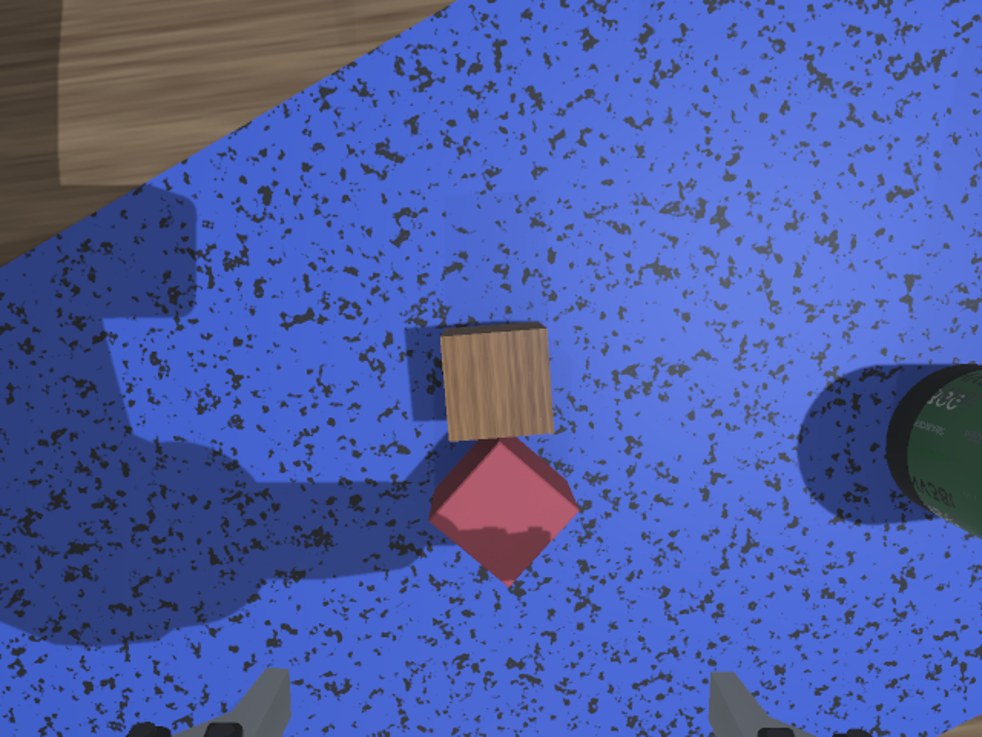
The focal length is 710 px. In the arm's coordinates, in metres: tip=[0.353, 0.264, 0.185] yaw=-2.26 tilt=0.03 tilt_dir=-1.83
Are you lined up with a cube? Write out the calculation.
Cube: at (502, 505)
Where the gripper would land: (491, 541)
Offset right in the picture ≈ 0.003 m
Offset up in the picture ≈ 0.013 m
Picture right, in the arm's axes = (cos(yaw), sin(yaw)) = (cos(-2.26), sin(-2.26)) = (-0.636, -0.772)
Picture up, in the arm's axes = (-sin(yaw), cos(yaw)) = (0.772, -0.636)
Move = offset right · picture right + offset up · picture up = 0.003 · (-0.636, -0.772) + 0.013 · (0.772, -0.636) = (0.008, -0.011) m
Target = tip + move = (0.353, 0.264) + (0.008, -0.011) = (0.361, 0.253) m
Distance to move = √(0.008² + (-0.011)²) = 0.014 m
Lined up (within 0.02 m)? 0.014 < 0.02, so yes
